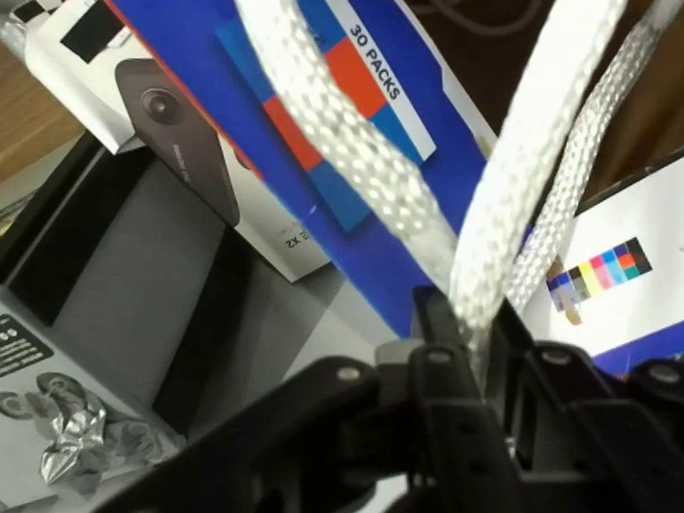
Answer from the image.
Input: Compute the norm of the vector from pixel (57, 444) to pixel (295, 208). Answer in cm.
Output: roughly 22.0 cm
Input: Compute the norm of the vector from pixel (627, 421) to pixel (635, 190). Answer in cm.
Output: roughly 18.3 cm
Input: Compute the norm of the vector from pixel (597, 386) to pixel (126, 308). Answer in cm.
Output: roughly 29.7 cm
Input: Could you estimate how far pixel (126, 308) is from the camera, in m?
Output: roughly 0.363 m
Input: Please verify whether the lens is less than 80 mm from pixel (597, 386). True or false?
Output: false
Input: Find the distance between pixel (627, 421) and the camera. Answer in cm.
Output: roughly 10.0 cm
